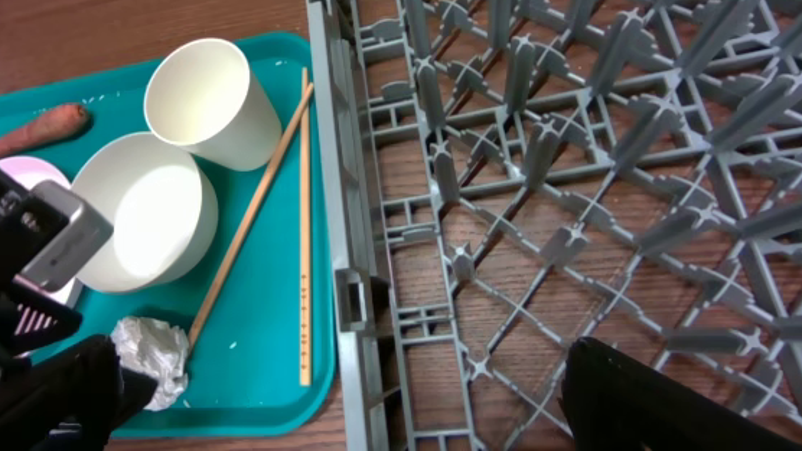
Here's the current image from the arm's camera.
(1) Suppose a fan blew on the white cup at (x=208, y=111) from the side that faces the centre of the picture. Which way would it get pushed, right or left?
Solution: Left.
(2) To give the carrot more sideways clearance from the white cup, which way should the carrot be slid in the image, left or right?
Solution: Left.
(3) Would pushing the carrot toward the gripper mean moving it rightward in the camera's view?
Solution: Yes.
(4) Facing the same way as the lens, would the teal tray at (x=247, y=398) be off to your right or left?
Solution: Left.
